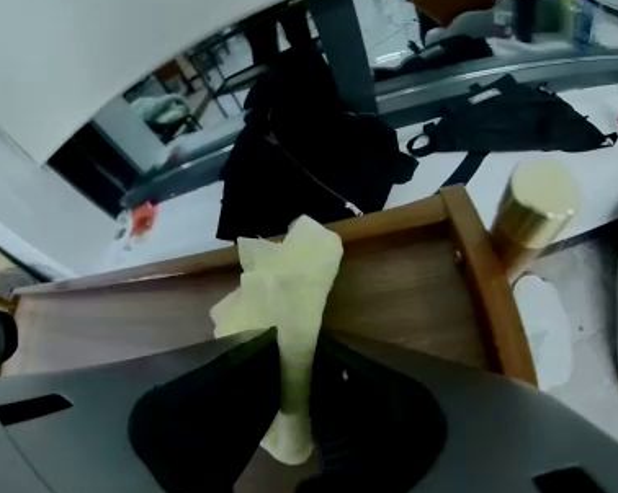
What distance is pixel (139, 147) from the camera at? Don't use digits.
Eighty-eight centimetres.
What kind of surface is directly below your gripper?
It is a brown wooden surface with a raised wooden edge.
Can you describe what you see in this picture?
Two dark gripper fingers hold a pale yellow cloth over a wooden surface with a raised edge, with black fabric items lying on a white surface behind it.
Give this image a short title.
Gripper holding a pale yellow cloth
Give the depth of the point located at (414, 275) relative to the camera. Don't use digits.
Eleven centimetres.
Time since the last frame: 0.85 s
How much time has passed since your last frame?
0.85 s have passed since the last frame.
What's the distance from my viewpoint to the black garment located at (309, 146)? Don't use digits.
Forty-five centimetres.
